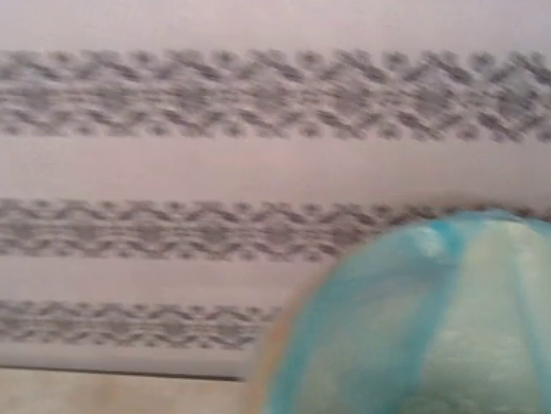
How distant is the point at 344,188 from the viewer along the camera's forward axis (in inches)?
18.39

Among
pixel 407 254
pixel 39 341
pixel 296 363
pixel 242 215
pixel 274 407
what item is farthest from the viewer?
pixel 39 341

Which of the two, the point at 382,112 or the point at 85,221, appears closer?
the point at 382,112

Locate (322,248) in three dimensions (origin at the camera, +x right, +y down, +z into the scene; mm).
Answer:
(43, 38, 511)

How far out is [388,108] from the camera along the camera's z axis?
417 mm

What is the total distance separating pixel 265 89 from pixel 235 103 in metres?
0.026

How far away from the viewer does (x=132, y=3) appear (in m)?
0.389

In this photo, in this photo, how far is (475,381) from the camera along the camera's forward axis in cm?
40.0

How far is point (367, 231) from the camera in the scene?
493 millimetres

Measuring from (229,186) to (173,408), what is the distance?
271mm

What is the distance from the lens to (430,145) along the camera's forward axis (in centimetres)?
43.3

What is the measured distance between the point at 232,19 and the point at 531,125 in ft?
0.755

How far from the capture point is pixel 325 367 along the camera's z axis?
0.308 meters

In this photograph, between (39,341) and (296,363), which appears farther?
(39,341)

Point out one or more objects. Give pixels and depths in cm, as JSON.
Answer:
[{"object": "teal liner", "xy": [334, 305], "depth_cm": 31.3}]

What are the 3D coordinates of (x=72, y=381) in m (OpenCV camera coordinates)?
(-0.228, 0.196, 0.632)

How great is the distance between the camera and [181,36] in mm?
400

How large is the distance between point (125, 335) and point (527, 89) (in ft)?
1.522
